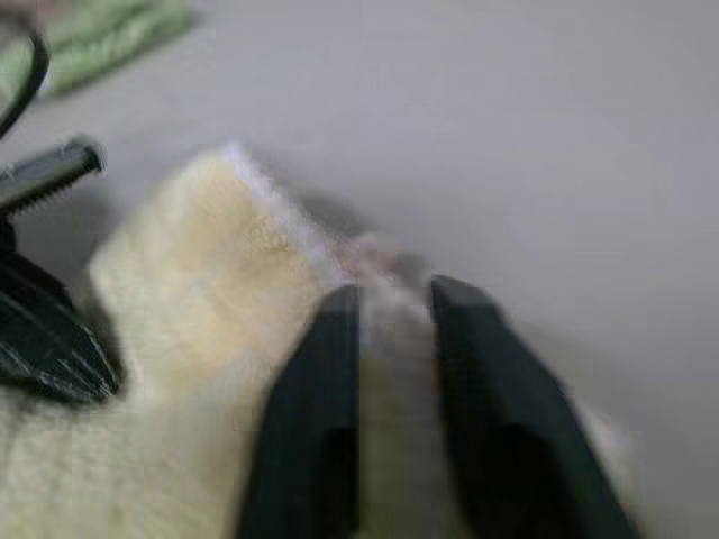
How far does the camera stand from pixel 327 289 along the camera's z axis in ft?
0.341

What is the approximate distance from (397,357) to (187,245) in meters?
0.075

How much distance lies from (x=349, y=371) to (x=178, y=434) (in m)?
0.047

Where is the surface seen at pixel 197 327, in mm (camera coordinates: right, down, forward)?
(-40, 15, 114)

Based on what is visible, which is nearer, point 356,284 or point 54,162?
point 356,284

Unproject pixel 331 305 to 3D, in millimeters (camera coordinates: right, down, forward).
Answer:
(-4, 7, 85)

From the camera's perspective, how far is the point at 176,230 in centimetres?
13.4

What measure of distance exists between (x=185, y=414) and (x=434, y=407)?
53 millimetres

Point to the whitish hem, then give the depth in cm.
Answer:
(271,202), 12.1 cm

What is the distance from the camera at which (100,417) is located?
108 mm

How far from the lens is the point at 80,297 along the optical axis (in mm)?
141

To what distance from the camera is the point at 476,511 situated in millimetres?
65

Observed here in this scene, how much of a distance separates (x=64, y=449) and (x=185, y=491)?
0.043 m

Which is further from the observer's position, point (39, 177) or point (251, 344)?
point (39, 177)

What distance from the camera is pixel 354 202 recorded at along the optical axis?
0.167m

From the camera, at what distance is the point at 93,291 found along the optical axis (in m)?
0.140

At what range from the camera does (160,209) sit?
15.2 cm

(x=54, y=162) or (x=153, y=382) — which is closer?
(x=153, y=382)
